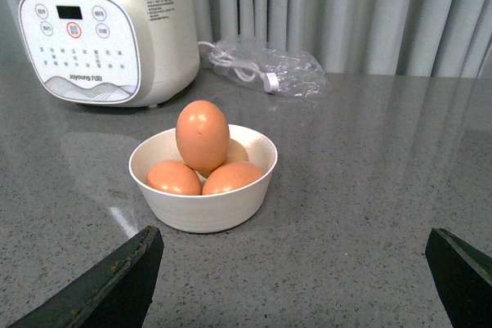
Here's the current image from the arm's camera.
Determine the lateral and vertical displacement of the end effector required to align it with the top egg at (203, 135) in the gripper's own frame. left: 5.3 cm, down: 3.4 cm
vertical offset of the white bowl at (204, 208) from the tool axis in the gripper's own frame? down: 7.1 cm
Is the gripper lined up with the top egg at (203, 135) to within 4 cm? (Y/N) N
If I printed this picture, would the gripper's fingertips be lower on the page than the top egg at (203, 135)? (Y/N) Y
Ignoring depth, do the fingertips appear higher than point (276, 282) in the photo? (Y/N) Y
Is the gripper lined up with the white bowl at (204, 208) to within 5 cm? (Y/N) N
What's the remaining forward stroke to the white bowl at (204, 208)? 10.4 cm
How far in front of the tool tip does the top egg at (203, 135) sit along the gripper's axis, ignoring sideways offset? 14.5 cm
